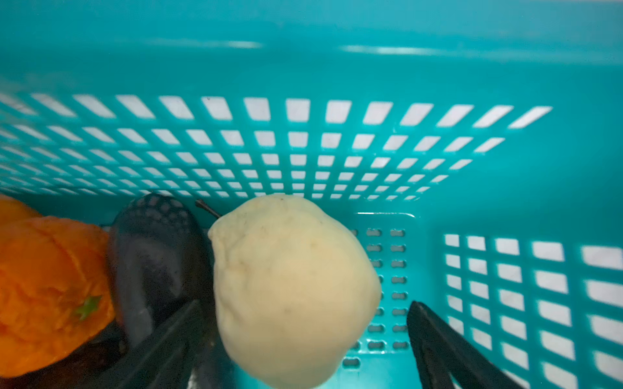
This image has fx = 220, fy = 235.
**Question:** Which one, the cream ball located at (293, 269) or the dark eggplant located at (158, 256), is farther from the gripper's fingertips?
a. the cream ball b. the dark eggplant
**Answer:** b. the dark eggplant

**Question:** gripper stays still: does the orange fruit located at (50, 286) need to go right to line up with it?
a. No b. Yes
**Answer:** b. Yes

